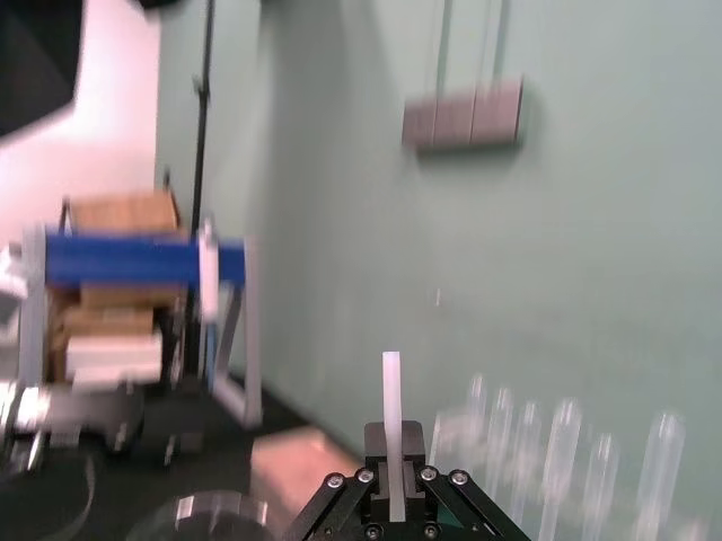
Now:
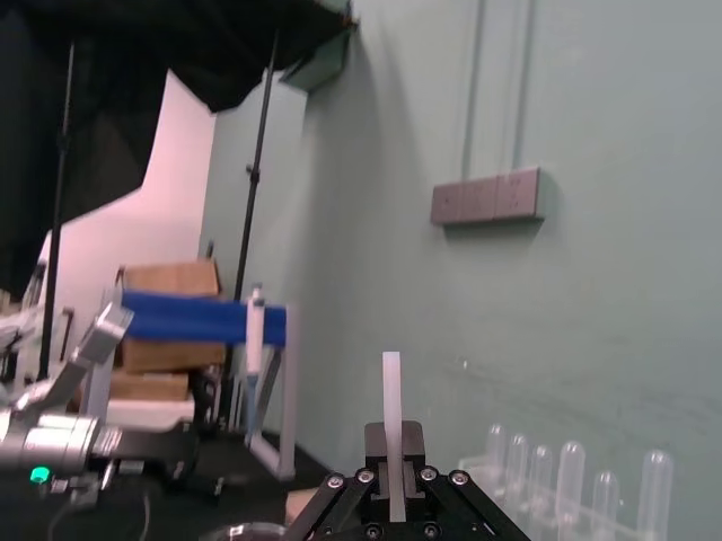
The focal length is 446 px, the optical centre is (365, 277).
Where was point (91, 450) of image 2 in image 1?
[13, 425]
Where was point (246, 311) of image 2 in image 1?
[198, 250]
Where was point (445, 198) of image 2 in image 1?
[417, 121]
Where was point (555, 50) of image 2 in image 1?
out of view
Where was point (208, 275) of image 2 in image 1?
[164, 206]
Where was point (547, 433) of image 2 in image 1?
[519, 368]
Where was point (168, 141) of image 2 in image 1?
[107, 53]
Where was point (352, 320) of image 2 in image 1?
[319, 253]
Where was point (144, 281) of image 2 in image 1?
[93, 214]
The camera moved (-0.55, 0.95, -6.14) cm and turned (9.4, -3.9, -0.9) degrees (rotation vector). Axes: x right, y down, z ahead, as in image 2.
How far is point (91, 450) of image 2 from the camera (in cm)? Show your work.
In image 1: (13, 425)
Lens distortion: small
Corrected for the turn = (13, 425) rotated by (-9.4, 3.9, 0.9) degrees = (35, 496)
Shift in x = 35 − 91 = -56 px
Pixels from centre = 35 − 365 = -330 px
Depth = (focal length × move right − pixels from centre × move ahead) ÷ shift = (446 × (-0.55) − (-330) × (-6.14)) ÷ (-56) = (-245.3 − 2026.2) ÷ (-56) = -2271.5 ÷ (-56) = 40.6 cm
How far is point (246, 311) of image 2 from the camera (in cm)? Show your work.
In image 1: (198, 250)
Lens distortion: small
Corrected for the turn = (198, 250) rotated by (-9.4, 3.9, 0.9) degrees = (231, 321)
Shift in x = 231 − 246 = -15 px
Pixels from centre = 231 − 365 = -134 px
Depth = (focal length × move right − pixels from centre × move ahead) ÷ shift = (446 × (-0.55) − (-134) × (-6.14)) ÷ (-15) = (-245.3 − 822.76) ÷ (-15) = -1068.06 ÷ (-15) = 71.2 cm
